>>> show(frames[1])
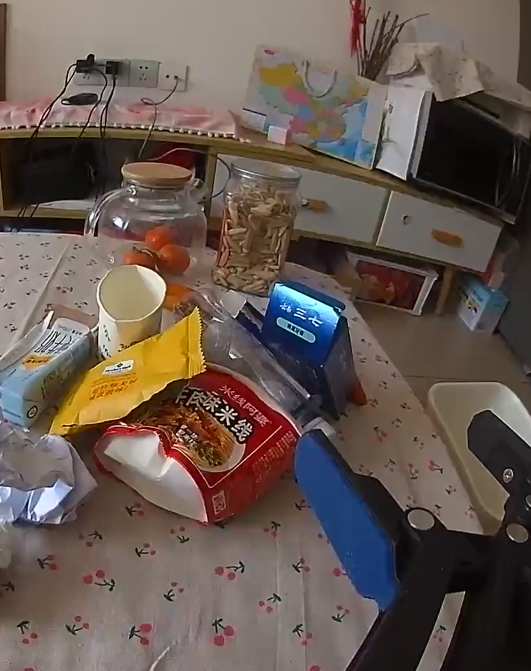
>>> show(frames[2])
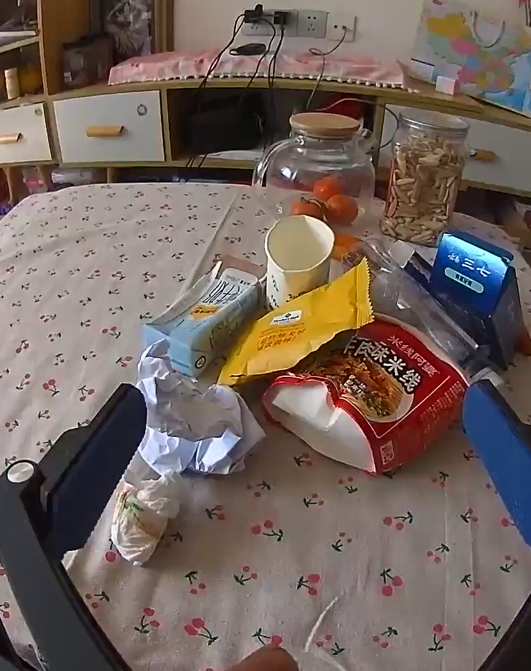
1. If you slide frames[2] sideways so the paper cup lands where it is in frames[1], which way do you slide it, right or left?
left
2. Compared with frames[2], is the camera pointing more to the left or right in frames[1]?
right
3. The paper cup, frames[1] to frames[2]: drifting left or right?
right
